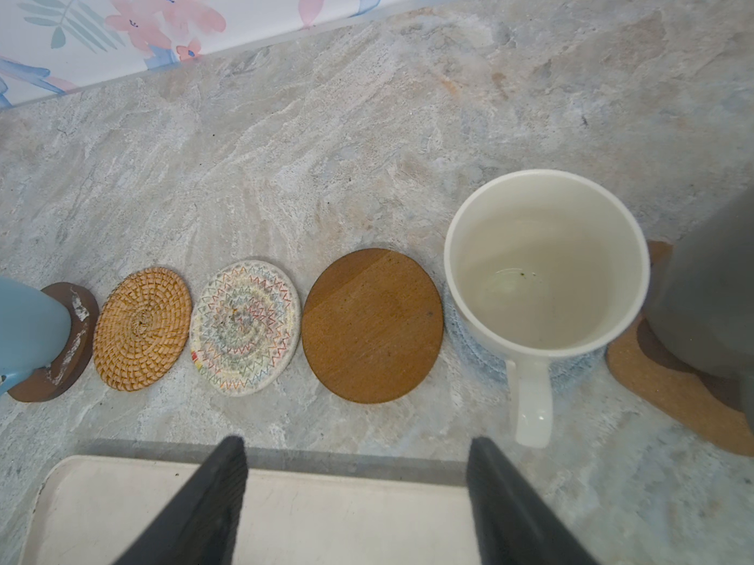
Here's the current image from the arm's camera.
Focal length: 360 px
Looking at the image, does the paw coaster at pixel x=678, y=391 sit to the right of the end effector? yes
how much further forward from fingertips to the paw coaster at pixel x=678, y=391
In inches, please. Number only. 3.6
